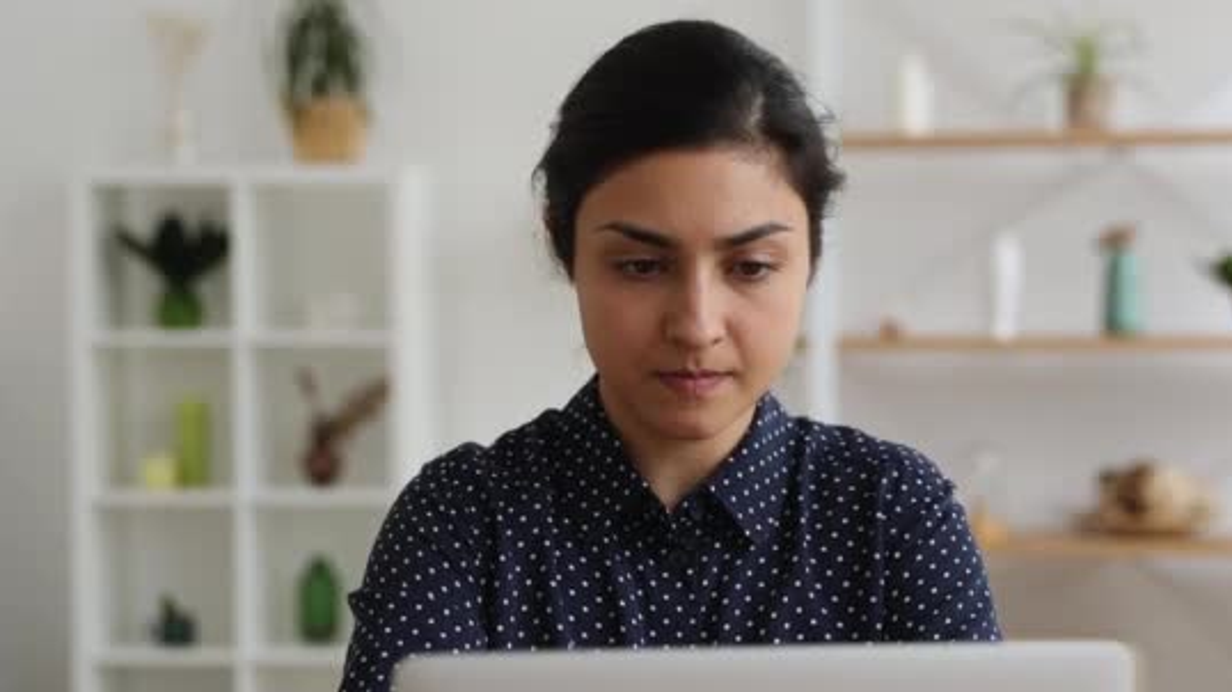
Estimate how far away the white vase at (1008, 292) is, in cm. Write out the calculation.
Edge pixels: (1006, 231), (1006, 339)
Actual size ≈ 21.7 cm
Size in pixels = 339 - 231 = 108 px
Focal length ≈ 2050 px
Distance from the camera = focal length · actual size / size in pixels = 2050 · 21.7 / 108 = 411.9 cm
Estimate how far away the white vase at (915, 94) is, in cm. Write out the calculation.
Edge pixels: (915, 54), (915, 135)
Actual size ≈ 16.4 cm
Size in pixels = 135 - 54 = 81 px
Distance from the camera = focal length · actual size / size in pixels = 2050 · 16.4 / 81 = 415.1 cm
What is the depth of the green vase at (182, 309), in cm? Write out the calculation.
Edge pixels: (156, 310), (203, 310)
Actual size ≈ 9.8 cm
Size in pixels = 203 - 156 = 47 px
Distance from the camera = focal length · actual size / size in pixels = 2050 · 9.8 / 47 = 427.4 cm
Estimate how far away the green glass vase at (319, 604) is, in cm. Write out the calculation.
Edge pixels: (318, 554), (318, 643)
Actual size ≈ 18.4 cm
Size in pixels = 643 - 554 = 89 px
Distance from the camera = focal length · actual size / size in pixels = 2050 · 18.4 / 89 = 423.8 cm
